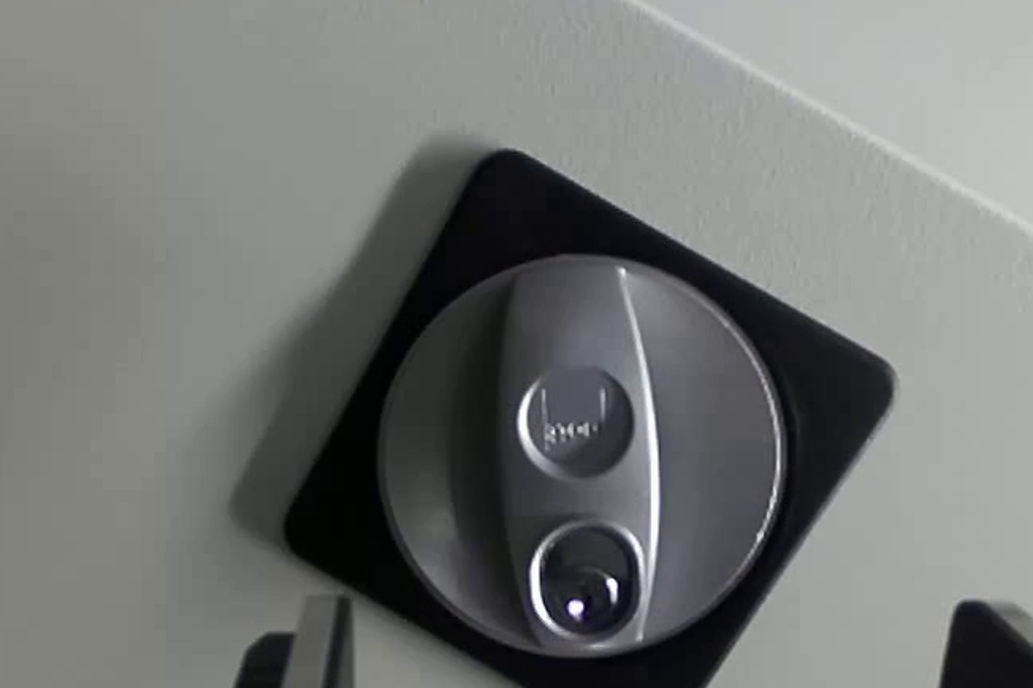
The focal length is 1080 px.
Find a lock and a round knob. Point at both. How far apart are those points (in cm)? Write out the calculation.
Lock: pixel (587, 587), depth ≈ 21.3 cm
Round knob: pixel (582, 455), depth ≈ 21.4 cm
Offset in the image plane ≈ 2.6 cm
Depth offset = 21.4 − 21.3 = 0.1 cm
Straight-line distance = √(offset in the image plane² + depth offset²) = √(2.6² + 0.1²) = 2.6 cm
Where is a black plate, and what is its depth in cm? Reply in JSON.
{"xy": [525, 202], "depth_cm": 21.8}
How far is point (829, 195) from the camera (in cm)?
21.7
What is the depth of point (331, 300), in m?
0.228
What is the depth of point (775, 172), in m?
0.218
